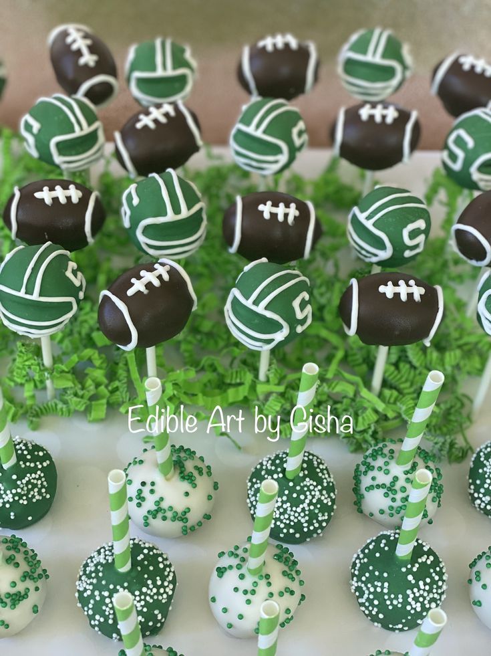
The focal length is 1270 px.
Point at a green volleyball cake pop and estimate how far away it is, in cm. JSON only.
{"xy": [164, 215], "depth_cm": 58.7}
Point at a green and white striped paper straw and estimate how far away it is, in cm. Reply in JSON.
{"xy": [300, 417], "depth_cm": 53.7}
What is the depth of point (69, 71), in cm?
67.5
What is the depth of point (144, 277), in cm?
55.2
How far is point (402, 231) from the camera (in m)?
0.589
